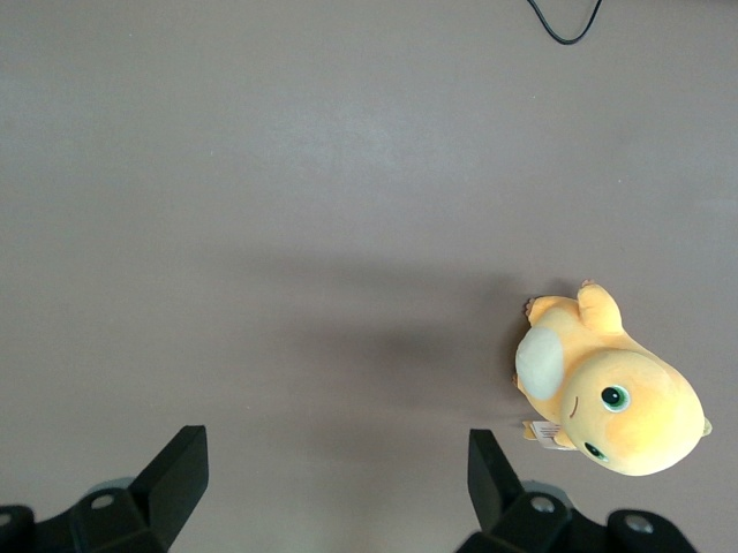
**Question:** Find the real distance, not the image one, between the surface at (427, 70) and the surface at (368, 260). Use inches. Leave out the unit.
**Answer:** 9.3

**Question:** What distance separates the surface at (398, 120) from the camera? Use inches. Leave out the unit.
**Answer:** 21.6

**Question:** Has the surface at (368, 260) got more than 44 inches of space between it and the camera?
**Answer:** No.

